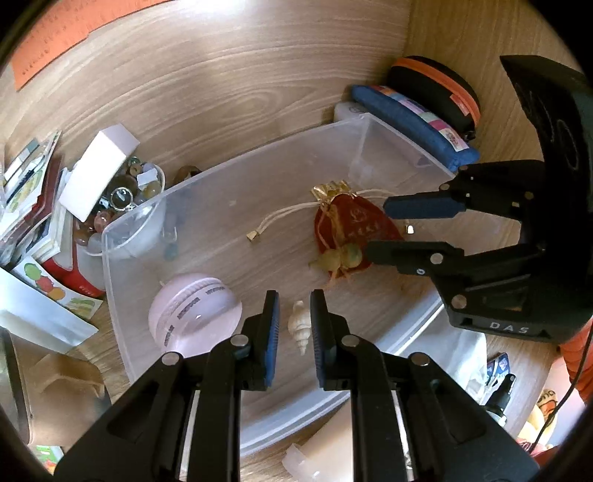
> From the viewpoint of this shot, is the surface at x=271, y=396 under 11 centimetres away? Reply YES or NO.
NO.
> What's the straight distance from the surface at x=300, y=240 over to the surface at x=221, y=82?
I'd say 18.7 centimetres.
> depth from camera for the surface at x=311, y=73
I'd say 24.0 centimetres.
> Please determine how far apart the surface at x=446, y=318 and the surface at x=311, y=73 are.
It comes to 30.8 centimetres.
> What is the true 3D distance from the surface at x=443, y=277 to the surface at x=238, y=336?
approx 9.5 centimetres
